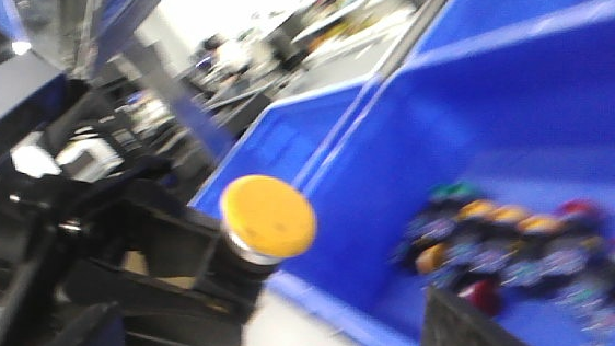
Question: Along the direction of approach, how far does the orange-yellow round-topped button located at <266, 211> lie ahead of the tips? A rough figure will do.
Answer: 9 centimetres

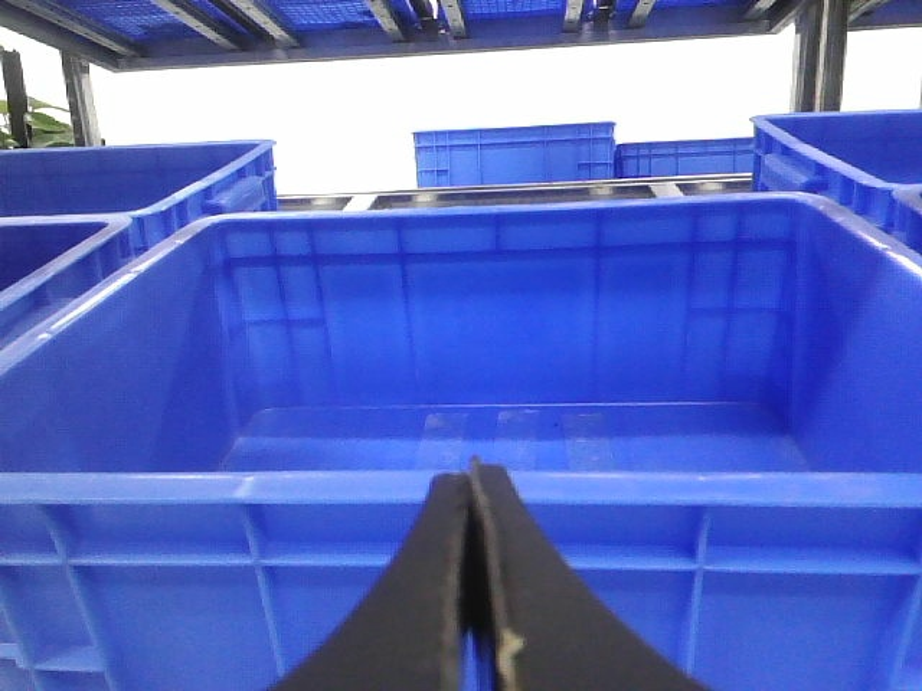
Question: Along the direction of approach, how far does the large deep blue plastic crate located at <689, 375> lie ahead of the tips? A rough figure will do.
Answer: 39 centimetres

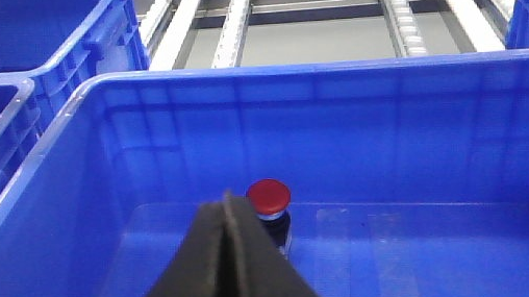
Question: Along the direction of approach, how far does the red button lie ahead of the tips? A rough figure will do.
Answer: 29 centimetres

